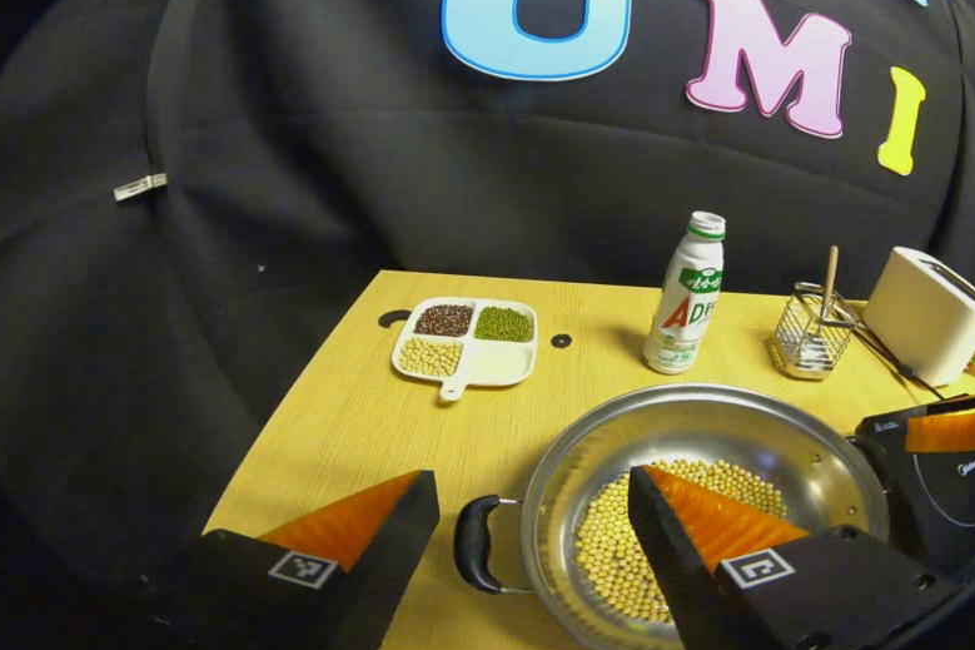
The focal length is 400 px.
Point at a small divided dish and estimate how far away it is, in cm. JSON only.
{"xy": [497, 361], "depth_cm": 43.2}
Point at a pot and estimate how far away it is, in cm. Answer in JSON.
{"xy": [709, 423], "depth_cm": 31.3}
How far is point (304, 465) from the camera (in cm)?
28.1
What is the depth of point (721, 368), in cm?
44.8
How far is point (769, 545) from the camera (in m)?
0.075
